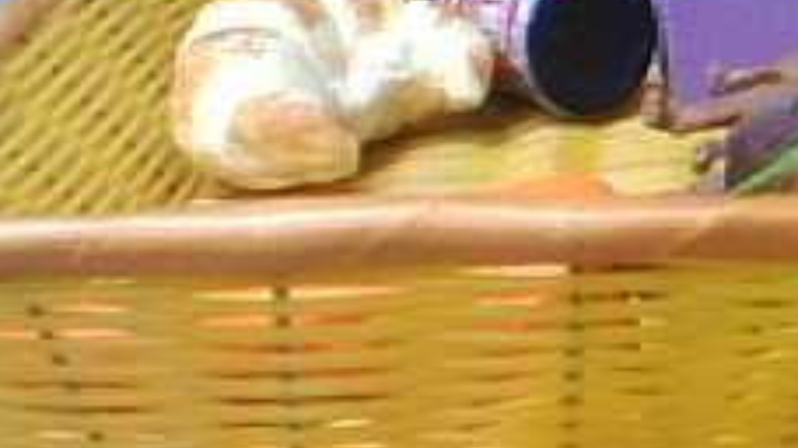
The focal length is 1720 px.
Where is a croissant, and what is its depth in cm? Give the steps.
Pixel: (292, 75)
Edge pixels: (176, 84), (488, 84)
Apparent span = 488 - 176 = 312 px
Physical span: about 9.1 cm
Depth = focal length * physical span / apparent span = 1720 * 9.1 / 312 = 50.2 cm
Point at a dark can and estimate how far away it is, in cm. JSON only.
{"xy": [572, 29], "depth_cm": 51.4}
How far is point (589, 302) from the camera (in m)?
0.256
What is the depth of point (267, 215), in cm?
25.2
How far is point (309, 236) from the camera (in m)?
0.251
